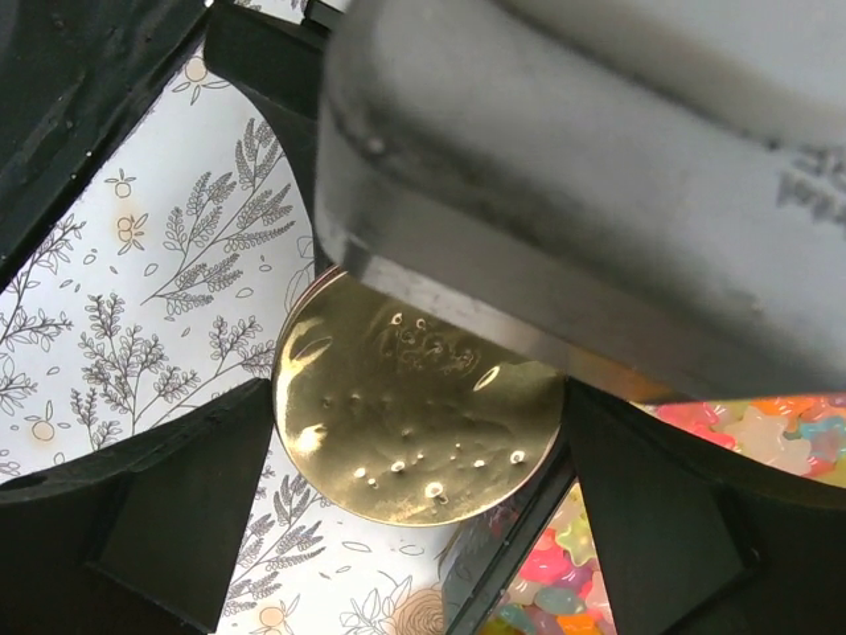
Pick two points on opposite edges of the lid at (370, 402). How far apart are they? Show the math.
Actual span ≈ 7.9 cm
Endpoints: (274, 358), (529, 476)
Span in pixels = sqrt((529 - 274)^2 + (476 - 358)^2) = 281 px
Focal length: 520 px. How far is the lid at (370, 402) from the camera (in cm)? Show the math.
Depth = focal length * actual span / span in pixels = 520 * 7.9 / 281 = 14.6 cm
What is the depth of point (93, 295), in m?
0.201
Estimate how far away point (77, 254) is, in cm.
19.7
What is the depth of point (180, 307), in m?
0.203
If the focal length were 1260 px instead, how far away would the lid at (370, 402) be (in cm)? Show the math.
Depth = focal length * actual span / span in pixels = 1260 * 7.9 / 281 = 35.4 cm
